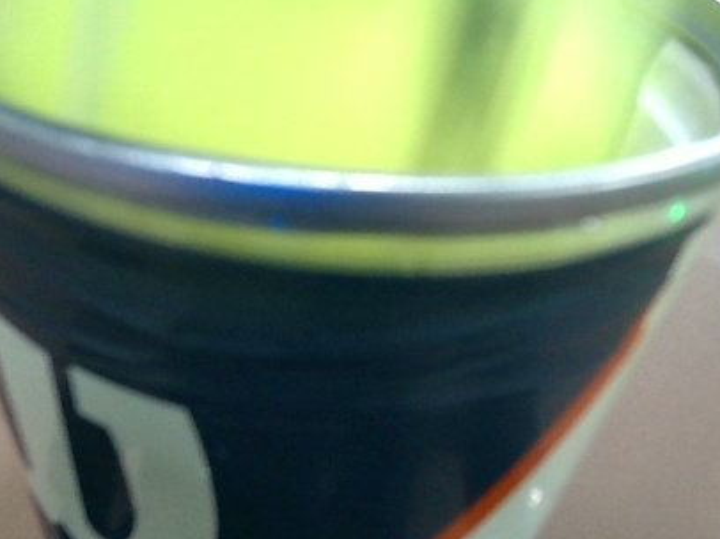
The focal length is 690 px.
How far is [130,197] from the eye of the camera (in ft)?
0.218

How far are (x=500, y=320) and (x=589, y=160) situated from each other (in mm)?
84

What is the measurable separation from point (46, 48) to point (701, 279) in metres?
0.373

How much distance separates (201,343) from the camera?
7.0 cm

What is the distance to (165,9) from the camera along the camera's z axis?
0.150m

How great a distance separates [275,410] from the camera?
0.072 metres

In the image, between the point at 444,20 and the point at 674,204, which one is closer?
the point at 674,204

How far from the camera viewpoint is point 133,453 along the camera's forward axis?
0.242 feet

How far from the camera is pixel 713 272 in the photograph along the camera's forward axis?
0.405m

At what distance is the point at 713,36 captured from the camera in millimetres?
140

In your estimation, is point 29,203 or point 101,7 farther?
point 101,7

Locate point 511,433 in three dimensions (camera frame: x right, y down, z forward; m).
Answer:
(0.024, 0.026, 0.108)

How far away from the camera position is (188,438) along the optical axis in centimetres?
7.2

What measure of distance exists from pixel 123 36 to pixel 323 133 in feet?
0.162

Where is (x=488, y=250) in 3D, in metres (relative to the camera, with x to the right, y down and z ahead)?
(0.016, -0.002, 0.087)

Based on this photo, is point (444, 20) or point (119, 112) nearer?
point (119, 112)

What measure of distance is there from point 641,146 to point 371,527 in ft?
0.301
